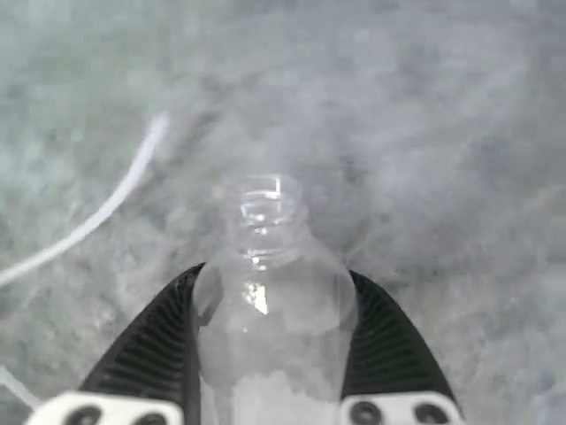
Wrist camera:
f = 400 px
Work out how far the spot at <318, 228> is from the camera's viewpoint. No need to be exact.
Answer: About 12 cm.
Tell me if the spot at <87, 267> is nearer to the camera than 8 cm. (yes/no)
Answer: No.
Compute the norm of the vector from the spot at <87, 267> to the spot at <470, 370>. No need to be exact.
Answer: About 14 cm.
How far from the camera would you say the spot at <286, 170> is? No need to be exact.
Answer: About 12 cm.
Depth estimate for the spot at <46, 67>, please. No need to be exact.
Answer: About 11 cm.
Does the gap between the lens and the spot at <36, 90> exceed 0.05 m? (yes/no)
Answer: Yes.
